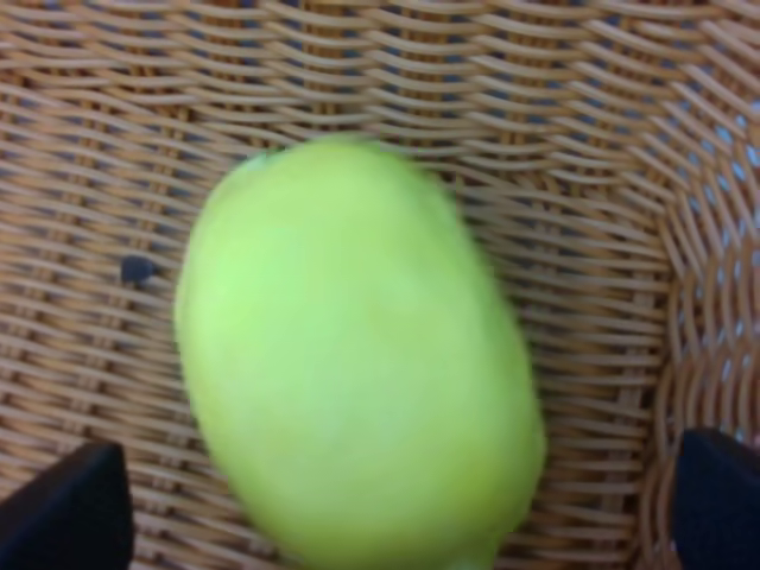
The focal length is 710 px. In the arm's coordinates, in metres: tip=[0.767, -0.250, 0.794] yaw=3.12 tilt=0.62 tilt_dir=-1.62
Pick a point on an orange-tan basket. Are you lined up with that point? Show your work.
Orange-tan basket: at (565, 198)
Going straight down, the gripper lands at: (393, 467)
Gap right in the picture ≈ 0.047 m
Gap up in the picture ≈ 0.070 m
Picture right, in the arm's axes = (cos(yaw), sin(yaw)) = (cos(3.12), sin(3.12)) = (-1.000, 0.022)
Picture up, in the arm's axes = (-sin(yaw), cos(yaw)) = (-0.022, -1.000)
Move = gap right · picture right + gap up · picture up = 0.047 · (-1.000, 0.022) + 0.070 · (-0.022, -1.000) = (-0.049, -0.069) m
Target = tip + move = (0.767, -0.250) + (-0.049, -0.069) = (0.718, -0.319) m
Distance to move = √((-0.049)² + (-0.069)²) = 0.085 m
Lined up (within 0.02 m)? 0.085 ≥ 0.02, so no
